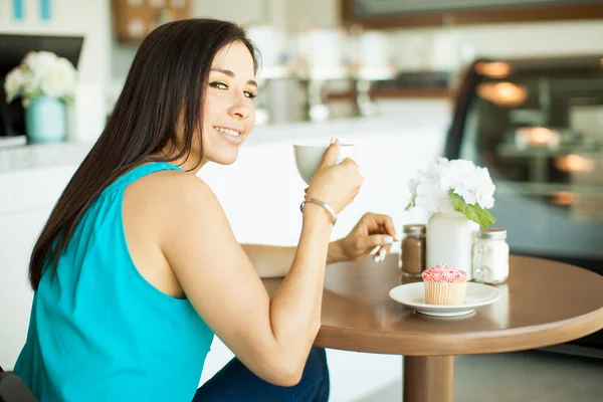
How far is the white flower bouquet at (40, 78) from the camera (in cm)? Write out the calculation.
Edge pixels: (5, 80), (76, 80)
Real span ≈ 18.1 cm
Span in the image = 76 − 5 = 71 px
Focal length ≈ 1310 px
Distance from the camera = focal length × real span ÷ span in the image = 1310 × 18.1 ÷ 71 = 334.0 cm
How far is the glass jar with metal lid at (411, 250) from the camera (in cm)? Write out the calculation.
Edge pixels: (413, 224), (412, 276)
Real span ≈ 9.2 cm
Span in the image = √((413 − 412)² + (276 − 224)²) = 52 px
Distance from the camera = focal length × real span ÷ span in the image = 1310 × 9.2 ÷ 52 = 231.8 cm
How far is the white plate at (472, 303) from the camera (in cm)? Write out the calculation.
Edge pixels: (389, 296), (501, 296)
Real span ≈ 17.4 cm
Span in the image = 501 − 389 = 112 px
Distance from the camera = focal length × real span ÷ span in the image = 1310 × 17.4 ÷ 112 = 203.5 cm
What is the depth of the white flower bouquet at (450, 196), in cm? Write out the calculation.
Edge pixels: (410, 180), (494, 201)
Real span ≈ 14.3 cm
Span in the image = √((494 − 410)² + (201 − 180)²) = 87 px
Distance from the camera = focal length × real span ÷ span in the image = 1310 × 14.3 ÷ 87 = 215.3 cm
